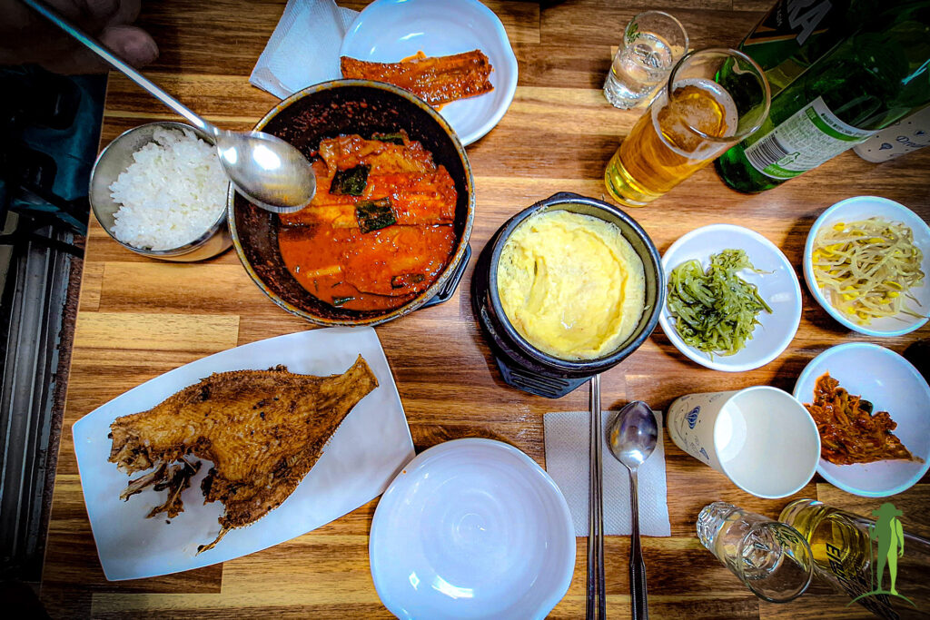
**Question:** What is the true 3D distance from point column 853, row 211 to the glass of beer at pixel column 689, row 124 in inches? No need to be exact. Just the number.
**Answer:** 6

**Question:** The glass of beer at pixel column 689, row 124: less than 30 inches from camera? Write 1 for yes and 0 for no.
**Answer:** 1

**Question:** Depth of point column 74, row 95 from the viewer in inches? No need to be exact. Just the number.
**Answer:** 15

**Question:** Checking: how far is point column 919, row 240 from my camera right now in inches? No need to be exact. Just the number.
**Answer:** 14

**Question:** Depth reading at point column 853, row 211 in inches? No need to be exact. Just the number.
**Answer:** 14

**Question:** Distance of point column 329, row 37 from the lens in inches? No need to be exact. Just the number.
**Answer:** 14

